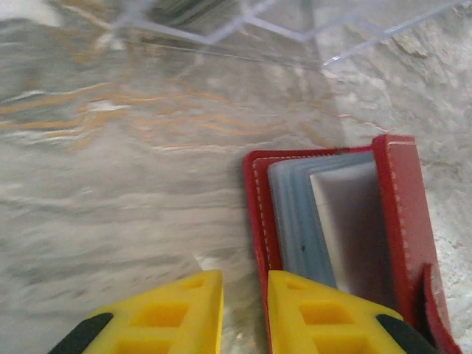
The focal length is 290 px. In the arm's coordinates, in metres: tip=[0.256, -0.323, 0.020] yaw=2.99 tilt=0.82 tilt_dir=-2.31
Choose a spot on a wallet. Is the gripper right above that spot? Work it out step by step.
Wallet: pixel (417, 290)
Where the gripper would land: (232, 283)
Error right in the picture ≈ 0.028 m
Error up in the picture ≈ 0.001 m
Picture right, in the arm's axes = (cos(yaw), sin(yaw)) = (cos(2.99), sin(2.99)) = (-0.989, 0.151)
Picture up, in the arm's axes = (-sin(yaw), cos(yaw)) = (-0.151, -0.989)
Move = error right · picture right + error up · picture up = 0.028 · (-0.989, 0.151) + 0.001 · (-0.151, -0.989) = (-0.028, 0.003) m
Goal = tip + move = (0.256, -0.323) + (-0.028, 0.003) = (0.228, -0.320) m
Length of the move = √((-0.028)² + 0.003²) = 0.028 m
Lined up (within 0.02 m)? 0.028 ≥ 0.02, so no
